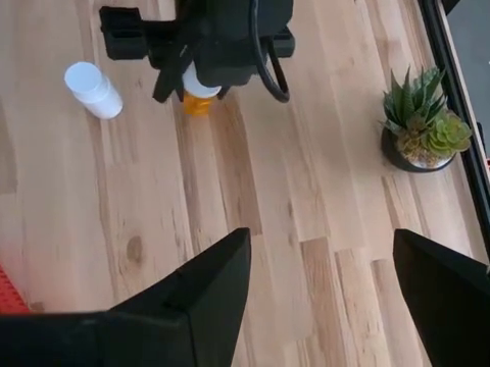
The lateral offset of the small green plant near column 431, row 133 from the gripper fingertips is 158 mm to the right.
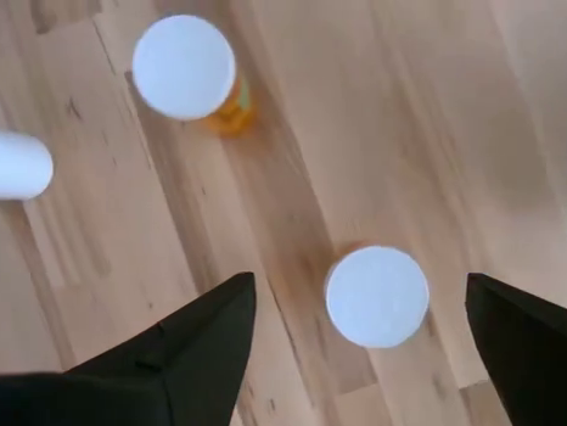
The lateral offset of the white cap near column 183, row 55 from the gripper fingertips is 75 mm to the left.
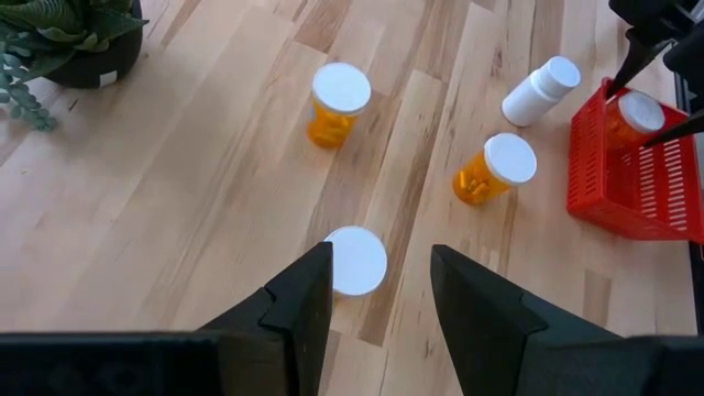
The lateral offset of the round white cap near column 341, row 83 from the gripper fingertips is 21 mm to the left.
